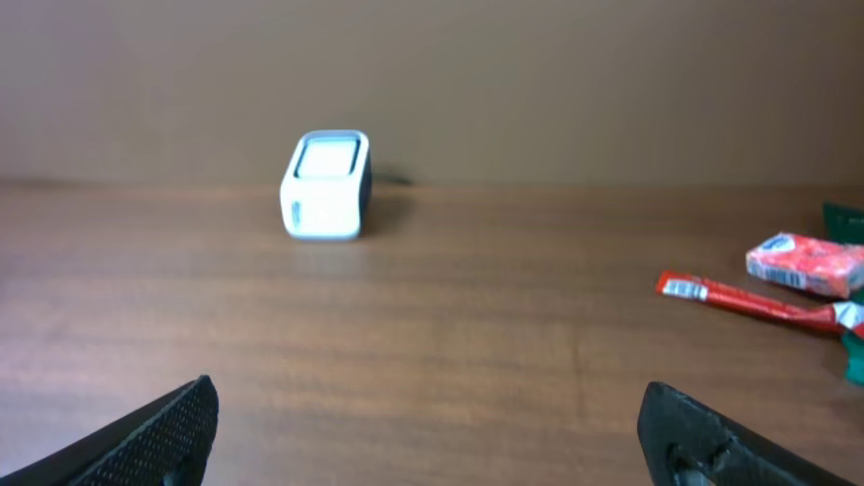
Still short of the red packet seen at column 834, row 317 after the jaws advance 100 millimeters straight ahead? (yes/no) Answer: yes
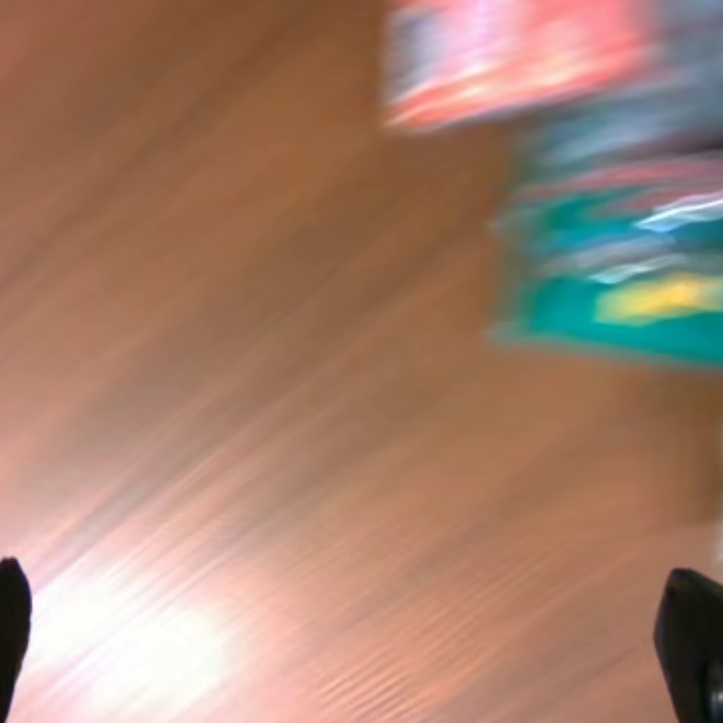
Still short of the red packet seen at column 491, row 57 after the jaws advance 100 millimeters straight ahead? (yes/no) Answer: yes
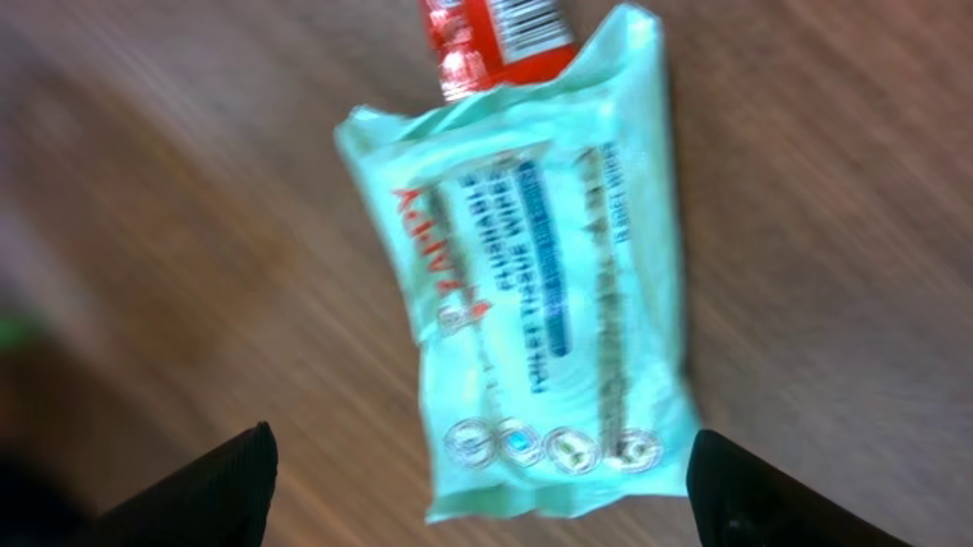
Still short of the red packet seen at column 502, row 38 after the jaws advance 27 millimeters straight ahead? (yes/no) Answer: yes
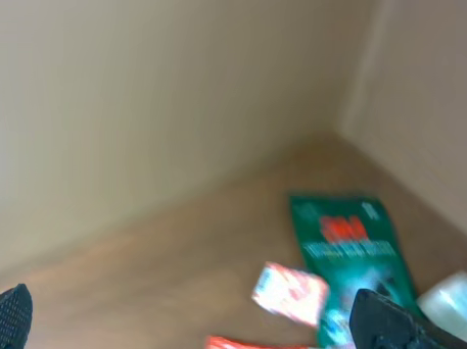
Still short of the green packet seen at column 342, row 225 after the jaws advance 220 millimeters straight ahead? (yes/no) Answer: yes
